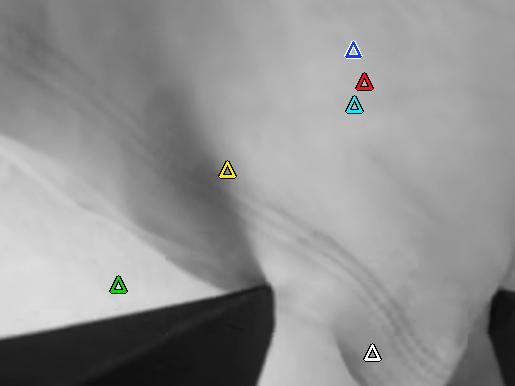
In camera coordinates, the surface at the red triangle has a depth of 9.8 cm.
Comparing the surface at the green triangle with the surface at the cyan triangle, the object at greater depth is the surface at the green triangle.
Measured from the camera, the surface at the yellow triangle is 10.7 cm away.
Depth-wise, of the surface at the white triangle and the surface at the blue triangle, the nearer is the surface at the blue triangle.
